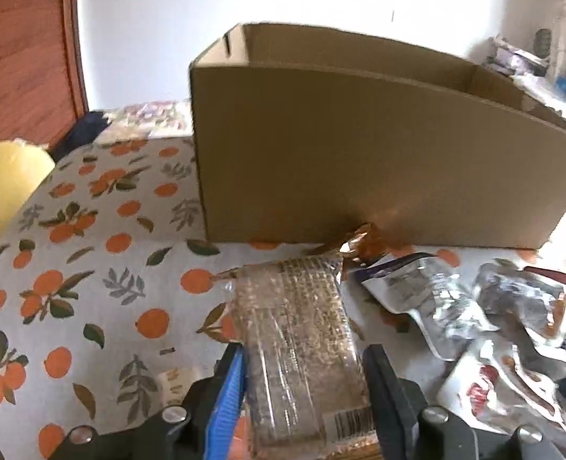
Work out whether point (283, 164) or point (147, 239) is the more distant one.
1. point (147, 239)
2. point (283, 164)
1
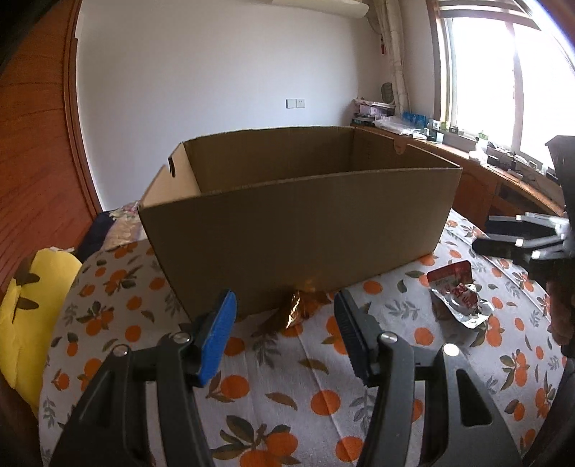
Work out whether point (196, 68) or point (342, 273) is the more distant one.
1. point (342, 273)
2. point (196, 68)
2
